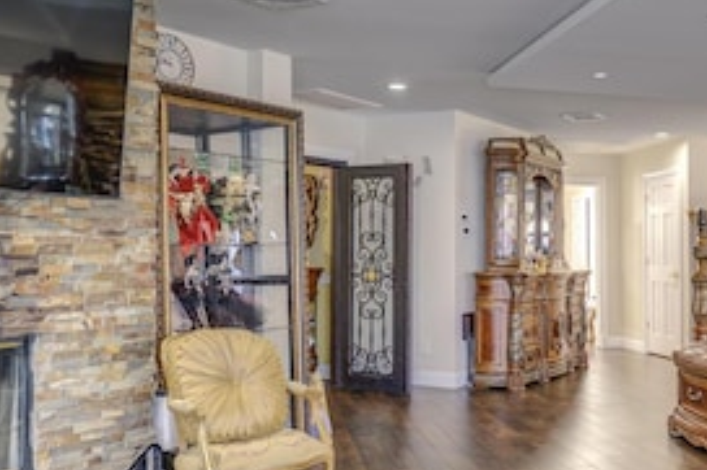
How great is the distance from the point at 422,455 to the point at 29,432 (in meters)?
2.23

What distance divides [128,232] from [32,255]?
44 cm

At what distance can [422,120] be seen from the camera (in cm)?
759

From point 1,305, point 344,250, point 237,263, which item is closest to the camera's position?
point 1,305

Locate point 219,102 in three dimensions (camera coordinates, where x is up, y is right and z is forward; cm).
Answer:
(68, -65, 445)

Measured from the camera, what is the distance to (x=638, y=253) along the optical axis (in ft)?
31.5

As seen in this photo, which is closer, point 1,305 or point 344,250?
point 1,305

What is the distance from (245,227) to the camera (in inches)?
189

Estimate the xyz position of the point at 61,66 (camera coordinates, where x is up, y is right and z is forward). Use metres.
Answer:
(0.66, -1.11, 3.55)

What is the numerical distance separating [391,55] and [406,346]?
2.68 meters

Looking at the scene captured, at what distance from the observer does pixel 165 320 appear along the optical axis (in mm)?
4190

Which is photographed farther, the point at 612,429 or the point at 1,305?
the point at 612,429

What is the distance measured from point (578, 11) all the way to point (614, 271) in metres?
6.35

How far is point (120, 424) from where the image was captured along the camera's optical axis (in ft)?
12.8

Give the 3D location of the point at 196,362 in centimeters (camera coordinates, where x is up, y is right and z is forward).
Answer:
(-57, -67, 386)

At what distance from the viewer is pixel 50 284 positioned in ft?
12.1

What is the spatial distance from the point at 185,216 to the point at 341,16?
53.9 inches

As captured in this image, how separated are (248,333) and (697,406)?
2777mm

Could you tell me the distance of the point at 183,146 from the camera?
4.52 m

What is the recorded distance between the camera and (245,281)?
4.82 metres

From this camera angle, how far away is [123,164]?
3915 millimetres

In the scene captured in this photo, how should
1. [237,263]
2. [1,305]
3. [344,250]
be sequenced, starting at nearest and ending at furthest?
[1,305]
[237,263]
[344,250]
